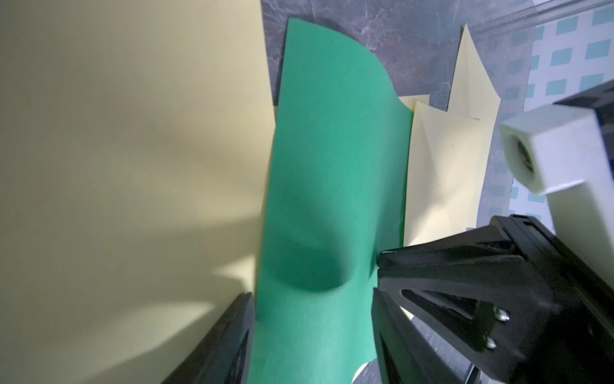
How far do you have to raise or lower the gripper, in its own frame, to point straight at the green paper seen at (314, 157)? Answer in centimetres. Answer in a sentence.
Move the gripper 5.3 cm up.
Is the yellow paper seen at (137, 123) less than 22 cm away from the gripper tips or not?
yes
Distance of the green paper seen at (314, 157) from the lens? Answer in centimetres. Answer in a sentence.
Its depth is about 10.4 cm.
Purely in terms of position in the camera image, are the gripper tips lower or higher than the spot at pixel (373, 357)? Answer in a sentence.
In the camera image, the gripper tips appear higher than the spot at pixel (373, 357).
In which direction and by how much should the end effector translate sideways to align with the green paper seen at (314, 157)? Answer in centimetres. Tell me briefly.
From here, 0.2 cm right.
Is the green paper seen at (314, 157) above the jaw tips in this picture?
Yes.
